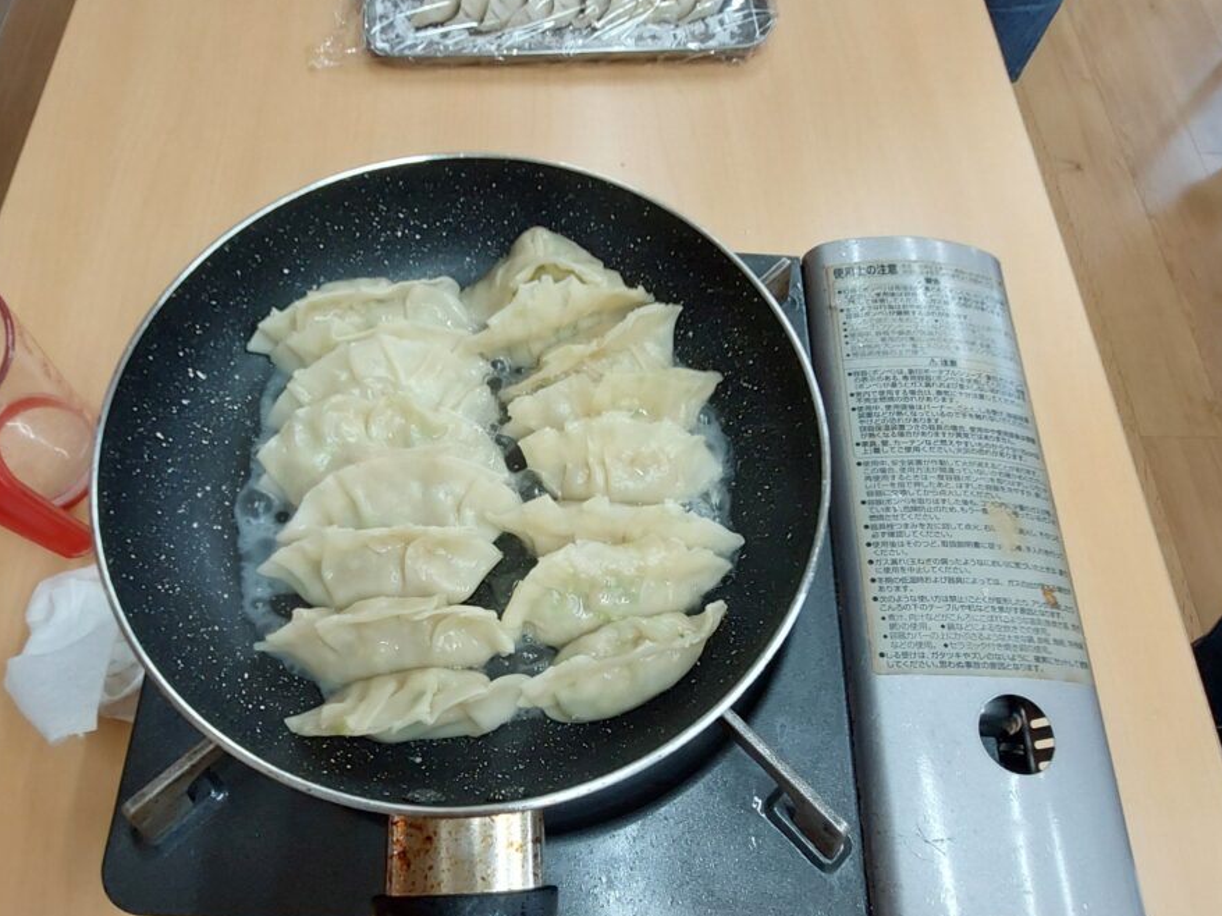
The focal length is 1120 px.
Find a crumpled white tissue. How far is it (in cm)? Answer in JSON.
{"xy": [73, 660], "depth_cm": 45.7}
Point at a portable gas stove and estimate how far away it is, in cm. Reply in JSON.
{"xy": [688, 817], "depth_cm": 40.6}
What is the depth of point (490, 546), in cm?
47.6
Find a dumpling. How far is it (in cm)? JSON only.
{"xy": [386, 639], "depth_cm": 44.3}
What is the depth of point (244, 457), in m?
0.49
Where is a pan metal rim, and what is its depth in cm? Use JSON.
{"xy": [517, 802], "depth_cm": 34.3}
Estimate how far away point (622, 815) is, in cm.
40.8
